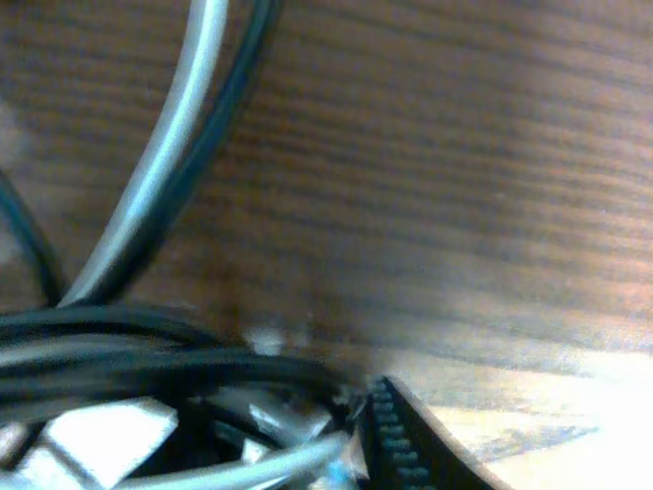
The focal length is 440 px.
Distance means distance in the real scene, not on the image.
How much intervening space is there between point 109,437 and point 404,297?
0.231 ft

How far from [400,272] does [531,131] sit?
0.127 ft

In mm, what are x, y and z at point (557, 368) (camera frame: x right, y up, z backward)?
(57, -30, -111)

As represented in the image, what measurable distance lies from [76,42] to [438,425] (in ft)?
0.364

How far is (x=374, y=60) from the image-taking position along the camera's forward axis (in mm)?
81

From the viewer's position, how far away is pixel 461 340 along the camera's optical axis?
103mm

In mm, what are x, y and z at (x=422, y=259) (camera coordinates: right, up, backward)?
(20, -3, -95)

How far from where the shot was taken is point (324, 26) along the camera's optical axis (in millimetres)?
77

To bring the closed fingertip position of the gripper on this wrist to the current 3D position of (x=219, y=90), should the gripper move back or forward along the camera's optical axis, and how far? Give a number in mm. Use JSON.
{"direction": "back", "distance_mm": 18}

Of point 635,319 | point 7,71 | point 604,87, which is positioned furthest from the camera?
point 635,319

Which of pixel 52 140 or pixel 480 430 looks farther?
pixel 480 430

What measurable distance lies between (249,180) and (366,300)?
35 mm

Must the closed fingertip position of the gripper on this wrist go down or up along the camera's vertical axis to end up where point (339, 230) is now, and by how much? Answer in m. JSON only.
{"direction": "up", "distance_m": 0.037}

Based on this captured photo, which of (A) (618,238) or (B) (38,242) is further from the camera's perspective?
(A) (618,238)

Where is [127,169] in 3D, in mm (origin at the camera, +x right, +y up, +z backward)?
(-36, 14, -78)

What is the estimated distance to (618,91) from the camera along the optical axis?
9.2cm

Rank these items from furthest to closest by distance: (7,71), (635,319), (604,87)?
(635,319) → (604,87) → (7,71)

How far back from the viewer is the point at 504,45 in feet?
0.276

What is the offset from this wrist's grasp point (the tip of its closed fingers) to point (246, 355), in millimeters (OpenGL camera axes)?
(-10, 11, 6)

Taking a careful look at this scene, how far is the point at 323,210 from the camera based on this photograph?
0.087m

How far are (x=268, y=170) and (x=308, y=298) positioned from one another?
2.8cm

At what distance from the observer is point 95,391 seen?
0.268 feet

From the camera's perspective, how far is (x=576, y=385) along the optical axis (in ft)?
0.375

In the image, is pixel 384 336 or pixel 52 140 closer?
pixel 52 140

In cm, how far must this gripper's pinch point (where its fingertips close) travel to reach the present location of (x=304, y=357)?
1.0

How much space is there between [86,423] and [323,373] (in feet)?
0.168

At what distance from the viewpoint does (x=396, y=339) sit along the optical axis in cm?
10.0
